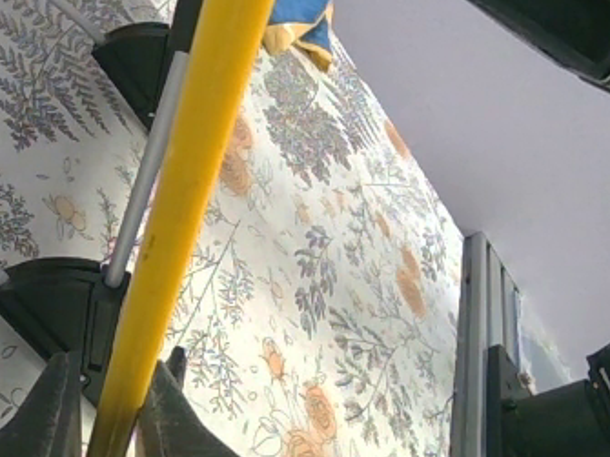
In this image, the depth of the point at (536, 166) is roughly 84 cm.
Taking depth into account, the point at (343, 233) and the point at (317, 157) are 6 cm apart.
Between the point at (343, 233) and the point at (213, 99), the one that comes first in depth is the point at (213, 99).
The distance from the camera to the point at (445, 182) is 86 cm.
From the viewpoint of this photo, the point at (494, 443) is 57 cm away.
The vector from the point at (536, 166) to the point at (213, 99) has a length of 79 cm.
